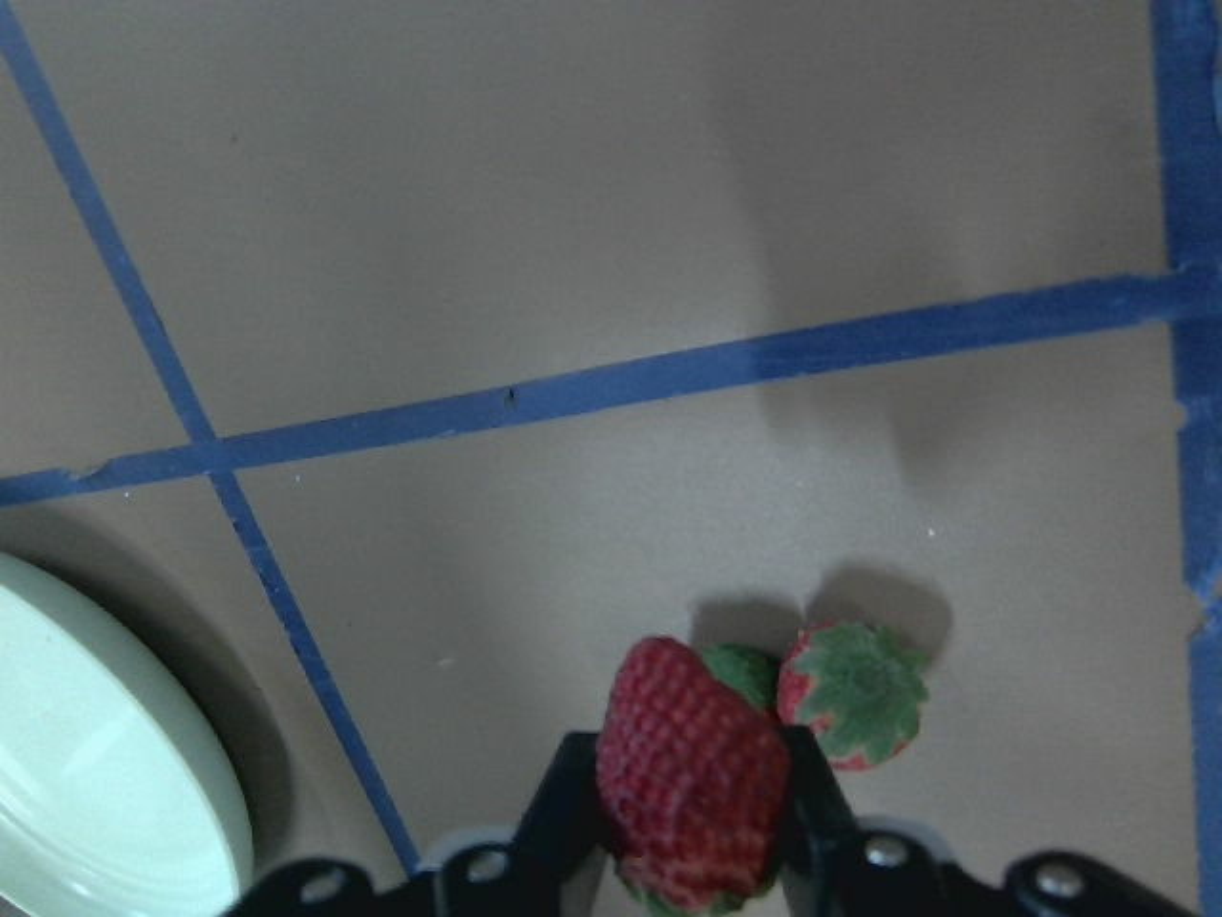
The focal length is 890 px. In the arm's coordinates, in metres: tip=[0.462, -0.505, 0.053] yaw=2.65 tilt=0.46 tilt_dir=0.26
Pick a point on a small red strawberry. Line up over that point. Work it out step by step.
Small red strawberry: at (694, 768)
Going straight down, the gripper lands at: (749, 608)
Error right in the image ~ 0.009 m (measured parallel to the ground, though from here the point appears left of the landing spot)
Error up in the image ~ 0.025 m (measured parallel to the ground, though from here the point appears below the landing spot)
Image right, in the arm's axes = (cos(yaw), sin(yaw)) = (cos(2.65), sin(2.65)) = (-0.882, 0.472)
Image up, in the arm's axes = (-sin(yaw), cos(yaw)) = (-0.472, -0.882)
Move = error right * image right + error up * image up = 0.009 * (-0.882, 0.472) + 0.025 * (-0.472, -0.882) = (-0.020, -0.018) m
New position = tip + move = (0.462, -0.505) + (-0.020, -0.018) = (0.442, -0.523) m
Length of the move = sqrt((-0.020)**2 + (-0.018)**2) = 0.027 m
Lined up before moving (within 0.02 m)? 0.027 >= 0.02, so no
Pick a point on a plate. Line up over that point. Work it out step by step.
Plate: at (125, 820)
Going straight down, the gripper lands at: (749, 608)
Error right in the image ~ -0.240 m
Error up in the image ~ -0.142 m
Image right, in the arm's axes = (cos(yaw), sin(yaw)) = (cos(2.65), sin(2.65)) = (-0.882, 0.472)
Image up, in the arm's axes = (-sin(yaw), cos(yaw)) = (-0.472, -0.882)
Move = error right * image right + error up * image up = -0.240 * (-0.882, 0.472) + (-0.142) * (-0.472, -0.882) = (0.279, 0.012) m
New position = tip + move = (0.462, -0.505) + (0.279, 0.012) = (0.741, -0.493) m
Length of the move = sqrt(0.279**2 + 0.012**2) = 0.279 m
Lined up before moving (within 0.02 m)? 0.279 >= 0.02, so no
